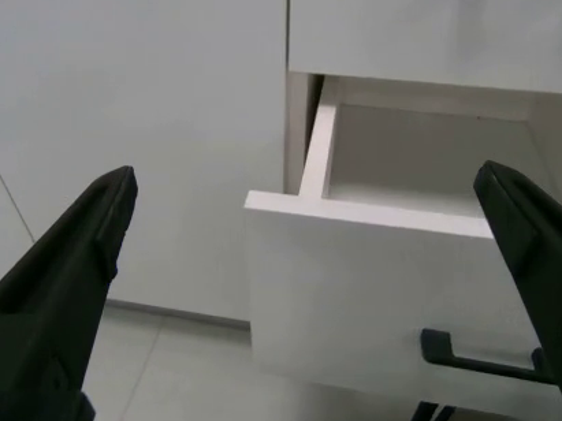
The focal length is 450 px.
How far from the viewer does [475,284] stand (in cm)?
29.1

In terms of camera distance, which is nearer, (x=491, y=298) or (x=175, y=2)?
(x=491, y=298)

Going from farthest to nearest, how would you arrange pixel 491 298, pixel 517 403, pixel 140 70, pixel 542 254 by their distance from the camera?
pixel 140 70 > pixel 517 403 > pixel 491 298 > pixel 542 254

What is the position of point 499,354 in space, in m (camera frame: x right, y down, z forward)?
(0.162, 0.107, 0.333)

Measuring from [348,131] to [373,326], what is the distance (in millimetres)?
358

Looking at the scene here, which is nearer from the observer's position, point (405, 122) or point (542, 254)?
point (542, 254)

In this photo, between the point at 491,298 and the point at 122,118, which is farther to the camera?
the point at 122,118

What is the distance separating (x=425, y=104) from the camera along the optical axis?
66.7 cm

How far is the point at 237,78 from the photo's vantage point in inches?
16.76

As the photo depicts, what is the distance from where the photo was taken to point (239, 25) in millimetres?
392

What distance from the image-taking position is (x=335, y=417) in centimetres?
69.3

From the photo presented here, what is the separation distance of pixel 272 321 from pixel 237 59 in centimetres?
23.9

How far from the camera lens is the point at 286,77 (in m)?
0.419

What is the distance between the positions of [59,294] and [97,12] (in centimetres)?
40.1

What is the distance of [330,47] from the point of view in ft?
1.288

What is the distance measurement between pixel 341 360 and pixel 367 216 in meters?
0.154

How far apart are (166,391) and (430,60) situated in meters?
0.618

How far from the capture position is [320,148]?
0.388 m

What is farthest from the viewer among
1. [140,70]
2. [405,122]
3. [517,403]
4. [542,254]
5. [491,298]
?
[405,122]

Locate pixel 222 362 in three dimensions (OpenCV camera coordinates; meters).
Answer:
(-0.099, 0.254, 0.744)

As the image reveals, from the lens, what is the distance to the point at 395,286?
12.00 inches

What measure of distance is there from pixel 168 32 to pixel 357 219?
26.2 centimetres

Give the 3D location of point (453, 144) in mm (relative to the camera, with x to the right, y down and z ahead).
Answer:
(236, -91, 615)
